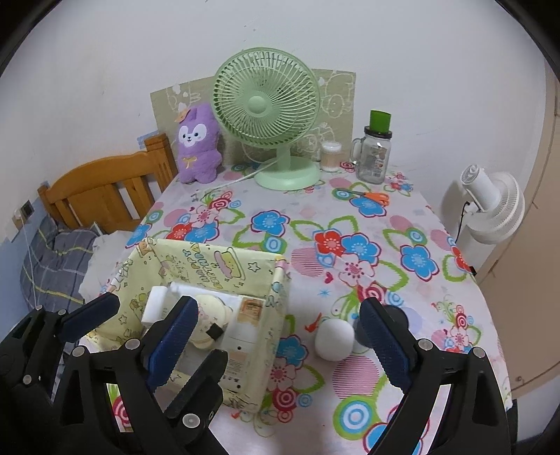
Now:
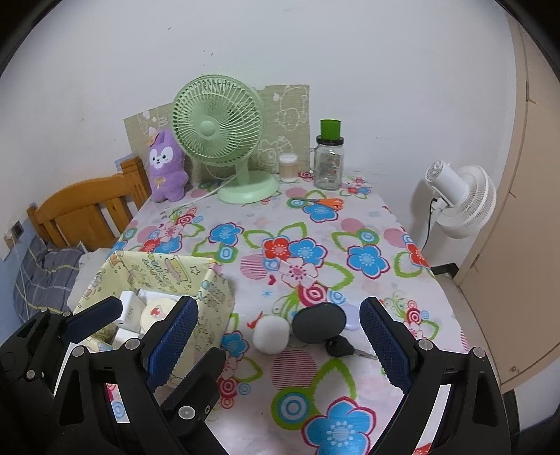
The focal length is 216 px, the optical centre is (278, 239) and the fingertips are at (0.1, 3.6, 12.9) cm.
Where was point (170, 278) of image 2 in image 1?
[217, 274]
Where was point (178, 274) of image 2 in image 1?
[229, 269]
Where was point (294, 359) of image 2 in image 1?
[356, 365]
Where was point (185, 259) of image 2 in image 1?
[242, 254]
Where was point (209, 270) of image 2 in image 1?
[278, 269]
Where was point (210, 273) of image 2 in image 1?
[280, 272]
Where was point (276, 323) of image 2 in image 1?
[339, 327]
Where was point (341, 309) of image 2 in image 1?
[403, 312]
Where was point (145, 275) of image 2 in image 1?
[182, 268]
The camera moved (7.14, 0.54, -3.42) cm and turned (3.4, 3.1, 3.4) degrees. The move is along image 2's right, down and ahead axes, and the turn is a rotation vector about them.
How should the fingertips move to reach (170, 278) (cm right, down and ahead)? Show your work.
Same point in image 1: (217, 274)
Lens distortion: too large to triangulate
Estimated depth ≈ 28.4 cm
Right of the camera ≈ -15.7 cm
Down from the camera ≈ 5.7 cm
From the fingertips = (right, down, depth) − fingertips = (-15.7, 5.7, 28.4) − (0.1, 3.6, 12.9) = (-15.8, 2.1, 15.5) cm
Is that point where the fingertips would close? no
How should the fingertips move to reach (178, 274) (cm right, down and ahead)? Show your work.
Same point in image 1: (229, 269)
Lens distortion: too large to triangulate
Estimated depth ≈ 27.4 cm
Right of the camera ≈ -13.8 cm
Down from the camera ≈ 4.8 cm
From the fingertips = (right, down, depth) − fingertips = (-13.8, 4.8, 27.4) − (0.1, 3.6, 12.9) = (-13.9, 1.2, 14.5) cm
Is that point where the fingertips would close? no
